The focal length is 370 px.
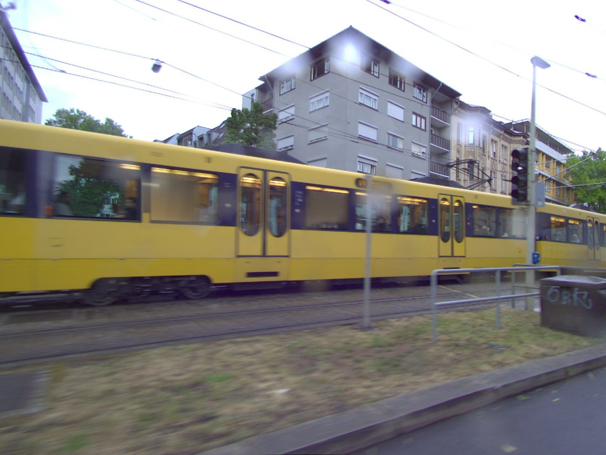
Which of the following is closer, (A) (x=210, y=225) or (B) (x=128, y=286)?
(B) (x=128, y=286)

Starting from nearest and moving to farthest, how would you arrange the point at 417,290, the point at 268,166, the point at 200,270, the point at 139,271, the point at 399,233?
the point at 139,271
the point at 200,270
the point at 268,166
the point at 417,290
the point at 399,233

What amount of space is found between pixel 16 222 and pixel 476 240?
1361 centimetres

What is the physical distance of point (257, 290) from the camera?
9704 mm

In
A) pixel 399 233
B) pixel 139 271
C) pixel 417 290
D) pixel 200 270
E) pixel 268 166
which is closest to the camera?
pixel 139 271

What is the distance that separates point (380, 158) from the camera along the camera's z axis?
31833 mm

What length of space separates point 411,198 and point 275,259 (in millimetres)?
7879

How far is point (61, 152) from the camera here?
23.4 ft

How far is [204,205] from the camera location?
10.9 m

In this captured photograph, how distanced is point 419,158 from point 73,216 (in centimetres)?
3324

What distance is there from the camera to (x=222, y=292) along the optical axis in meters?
9.52

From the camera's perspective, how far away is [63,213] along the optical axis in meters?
7.19

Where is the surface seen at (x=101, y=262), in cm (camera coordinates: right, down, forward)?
(-397, 66, 742)

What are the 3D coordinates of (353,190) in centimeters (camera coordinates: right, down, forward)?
(148, -104, 1087)

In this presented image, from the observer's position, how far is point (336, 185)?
10.6 meters

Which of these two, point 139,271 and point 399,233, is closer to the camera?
point 139,271

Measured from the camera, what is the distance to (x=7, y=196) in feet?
23.1

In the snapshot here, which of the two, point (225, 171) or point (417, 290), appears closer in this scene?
point (225, 171)

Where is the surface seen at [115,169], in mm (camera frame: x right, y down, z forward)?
(-4820, -1434, 9699)

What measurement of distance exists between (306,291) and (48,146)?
6.45m

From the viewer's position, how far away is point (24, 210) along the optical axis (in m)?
6.83

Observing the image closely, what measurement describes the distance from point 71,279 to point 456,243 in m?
11.6

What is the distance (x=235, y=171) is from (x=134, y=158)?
2199 millimetres
